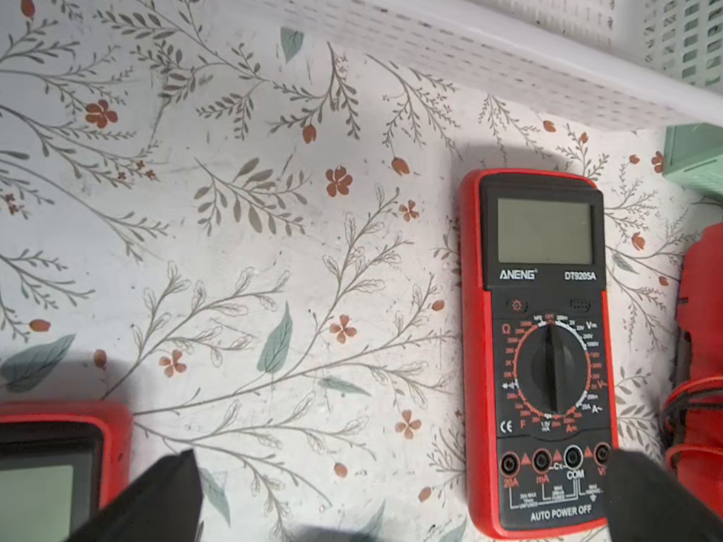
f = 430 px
Find how much deeper pixel (648,242) is than pixel (148,454) in this image.
=> roughly 5.7 cm
The red multimeter at (542,352) is how far from the camera?
=> roughly 23.9 cm
Depth reading at pixel (245,229)?
=> roughly 24.1 cm
